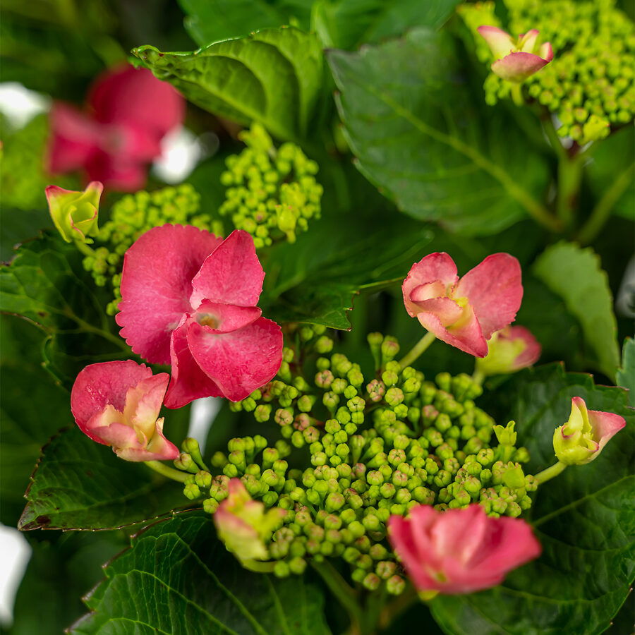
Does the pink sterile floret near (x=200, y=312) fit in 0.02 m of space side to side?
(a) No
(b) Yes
a
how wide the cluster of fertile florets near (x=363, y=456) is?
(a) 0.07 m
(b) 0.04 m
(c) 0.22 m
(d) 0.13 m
a
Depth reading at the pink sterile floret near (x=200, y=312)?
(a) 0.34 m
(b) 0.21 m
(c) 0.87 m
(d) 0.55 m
b
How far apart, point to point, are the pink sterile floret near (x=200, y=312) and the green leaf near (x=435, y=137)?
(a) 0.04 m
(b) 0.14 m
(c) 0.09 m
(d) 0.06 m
c
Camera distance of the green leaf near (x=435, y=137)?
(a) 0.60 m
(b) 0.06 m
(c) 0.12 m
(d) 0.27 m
d
